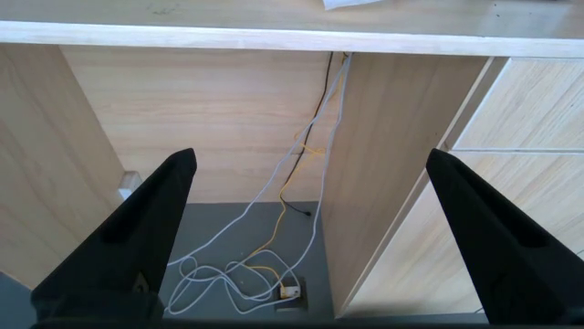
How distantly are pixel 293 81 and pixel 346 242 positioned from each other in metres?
0.475

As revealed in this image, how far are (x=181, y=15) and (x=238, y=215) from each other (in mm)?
1036

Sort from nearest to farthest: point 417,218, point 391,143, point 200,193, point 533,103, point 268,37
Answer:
point 268,37 → point 533,103 → point 417,218 → point 391,143 → point 200,193

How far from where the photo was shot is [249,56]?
0.808 metres

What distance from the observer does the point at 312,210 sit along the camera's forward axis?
1260mm

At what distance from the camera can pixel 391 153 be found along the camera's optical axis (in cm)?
55.7

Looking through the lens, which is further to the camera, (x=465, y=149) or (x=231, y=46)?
(x=465, y=149)

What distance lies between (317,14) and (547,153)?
1.100 feet

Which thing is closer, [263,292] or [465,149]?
[465,149]

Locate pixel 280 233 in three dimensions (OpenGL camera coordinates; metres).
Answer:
(-0.056, -0.240, -1.193)

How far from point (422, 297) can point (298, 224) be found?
0.534 m

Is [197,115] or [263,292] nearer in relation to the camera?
[197,115]

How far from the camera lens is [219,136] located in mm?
1003

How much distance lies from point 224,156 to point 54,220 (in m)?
0.500

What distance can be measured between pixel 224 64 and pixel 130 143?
0.445 m

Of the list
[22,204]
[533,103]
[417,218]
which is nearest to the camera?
[533,103]

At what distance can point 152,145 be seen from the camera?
3.351 feet

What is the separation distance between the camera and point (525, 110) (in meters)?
0.327

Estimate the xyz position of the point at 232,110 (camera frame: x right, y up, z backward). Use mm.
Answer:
(-189, 184, -924)

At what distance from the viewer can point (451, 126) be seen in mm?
372

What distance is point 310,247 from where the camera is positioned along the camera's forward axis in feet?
3.829

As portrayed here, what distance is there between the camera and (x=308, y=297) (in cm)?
106.2

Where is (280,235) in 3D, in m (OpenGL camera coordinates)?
(-0.056, -0.247, -1.190)
